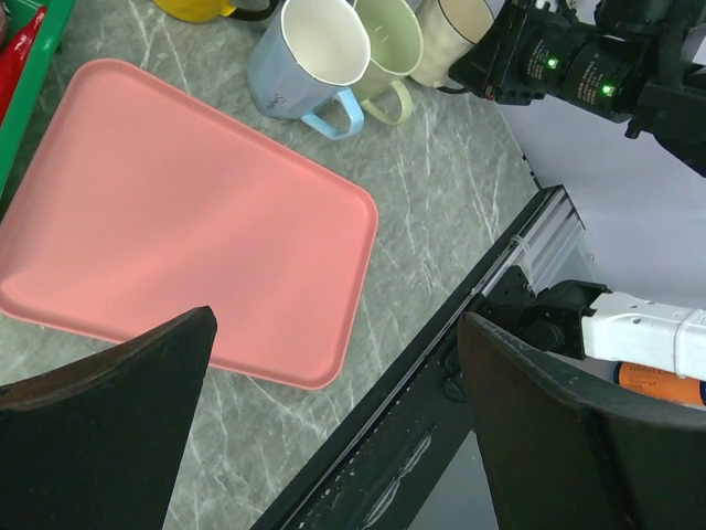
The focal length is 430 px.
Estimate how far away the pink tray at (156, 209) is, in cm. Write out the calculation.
True span ≈ 31.2 cm
Edges: (25, 178), (366, 264)
Apparent span = √((366 − 25)² + (264 − 178)²) = 352 px
Depth = focal length × true span / apparent span = 430 × 31.2 / 352 = 38.1 cm
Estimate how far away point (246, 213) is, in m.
0.414
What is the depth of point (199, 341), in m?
0.135
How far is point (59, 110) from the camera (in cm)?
33.3
